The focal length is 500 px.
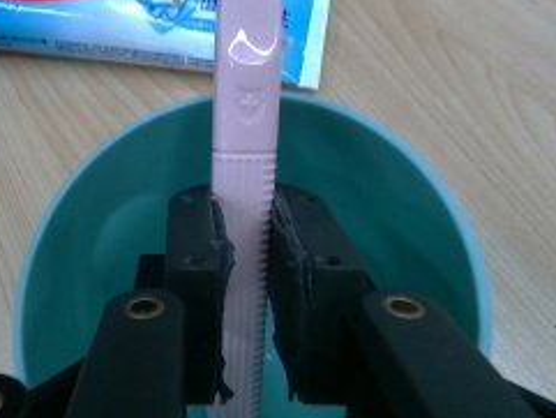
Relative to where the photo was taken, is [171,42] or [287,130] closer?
[287,130]

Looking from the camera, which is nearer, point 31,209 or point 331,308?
point 331,308

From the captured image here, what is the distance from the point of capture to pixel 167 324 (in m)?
0.065

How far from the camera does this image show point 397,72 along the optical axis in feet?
0.763

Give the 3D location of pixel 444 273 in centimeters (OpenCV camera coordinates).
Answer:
(3.3, 1.3, 11.0)

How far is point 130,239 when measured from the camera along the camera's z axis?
0.115m

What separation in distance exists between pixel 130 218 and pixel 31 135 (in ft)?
0.499

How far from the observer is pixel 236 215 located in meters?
0.093

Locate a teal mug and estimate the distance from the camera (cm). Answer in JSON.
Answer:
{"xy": [56, 257], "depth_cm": 10.5}

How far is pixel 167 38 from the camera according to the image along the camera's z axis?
22.4cm

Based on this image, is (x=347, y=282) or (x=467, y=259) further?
(x=467, y=259)

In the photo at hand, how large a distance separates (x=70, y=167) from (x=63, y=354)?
0.137m

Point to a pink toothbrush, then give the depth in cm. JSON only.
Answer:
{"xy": [245, 153], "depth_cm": 9.0}

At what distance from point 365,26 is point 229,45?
6.93 inches

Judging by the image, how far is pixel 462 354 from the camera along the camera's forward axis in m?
0.065

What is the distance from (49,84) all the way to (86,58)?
0.082 feet

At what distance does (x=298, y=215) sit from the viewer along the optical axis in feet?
0.302

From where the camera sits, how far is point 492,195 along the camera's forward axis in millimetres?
206

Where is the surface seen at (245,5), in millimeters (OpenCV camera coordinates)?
(-6, -35, 85)
